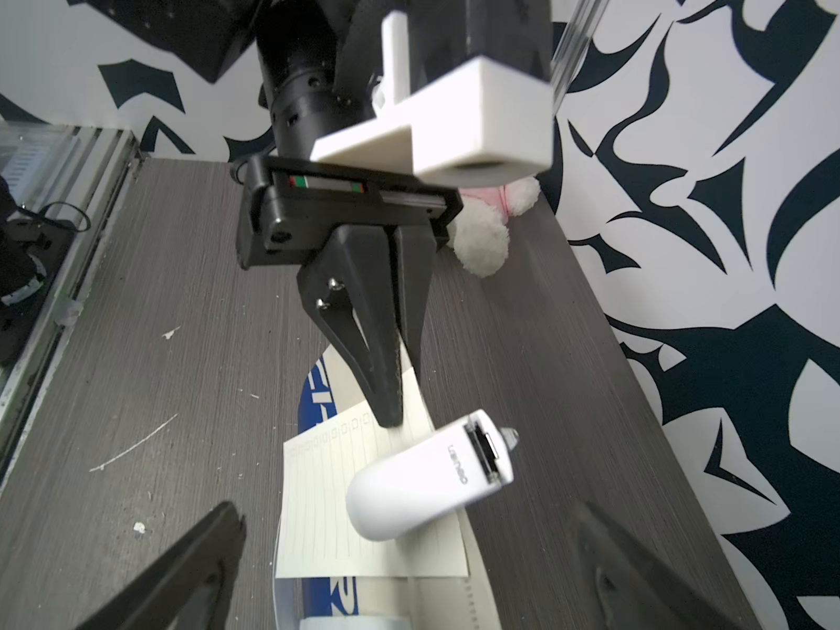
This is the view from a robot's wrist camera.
### How far does the camera sit from the stapler at (422, 486)? (in cm)
10.7 cm

